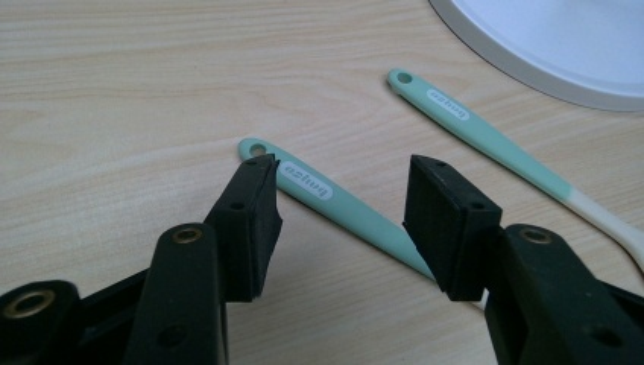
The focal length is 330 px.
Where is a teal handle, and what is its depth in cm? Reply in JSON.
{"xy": [303, 183], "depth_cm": 13.7}
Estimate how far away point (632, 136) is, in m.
0.19
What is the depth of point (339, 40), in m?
0.19
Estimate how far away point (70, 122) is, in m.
0.14
